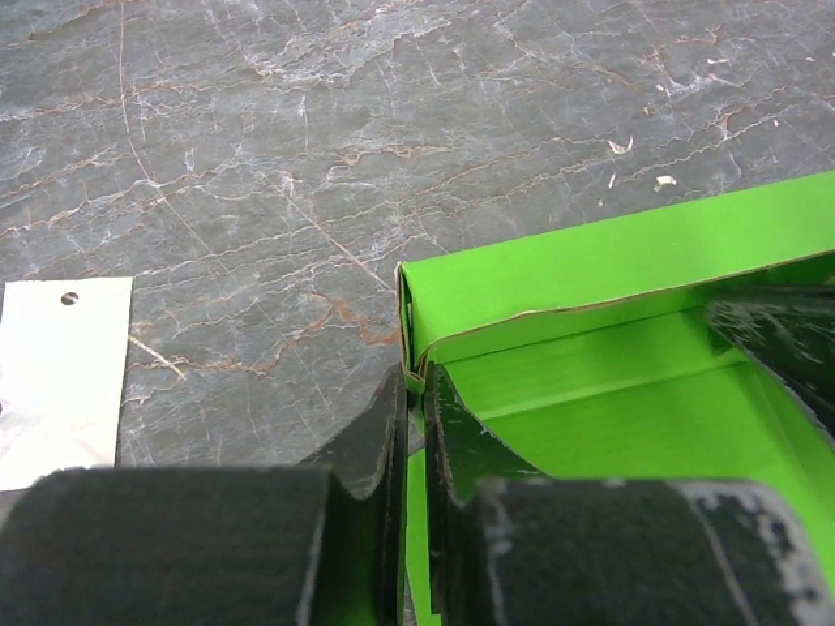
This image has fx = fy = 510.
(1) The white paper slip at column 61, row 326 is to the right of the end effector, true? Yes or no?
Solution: no
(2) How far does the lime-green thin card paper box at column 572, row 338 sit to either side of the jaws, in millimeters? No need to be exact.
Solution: right 56 millimeters
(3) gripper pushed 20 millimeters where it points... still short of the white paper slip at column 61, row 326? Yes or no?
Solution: yes
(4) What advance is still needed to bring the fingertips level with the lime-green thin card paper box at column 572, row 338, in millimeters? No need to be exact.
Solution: 33 millimeters
